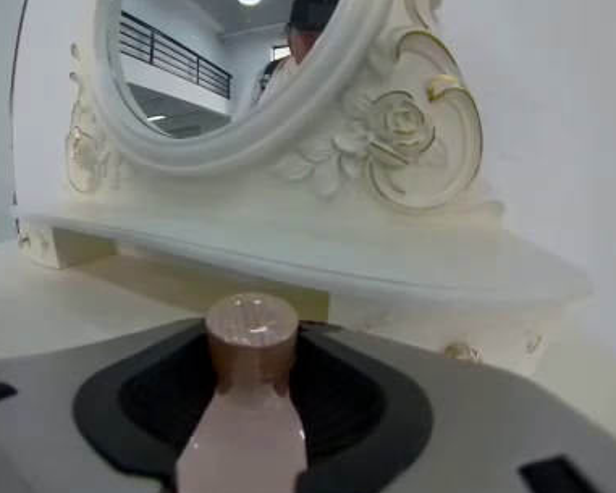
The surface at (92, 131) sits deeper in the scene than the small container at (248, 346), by 7.9 inches.
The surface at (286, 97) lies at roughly 8.7 inches from the camera.
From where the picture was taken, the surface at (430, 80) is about 7.8 inches away.
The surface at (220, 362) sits 3.7 inches from the camera.
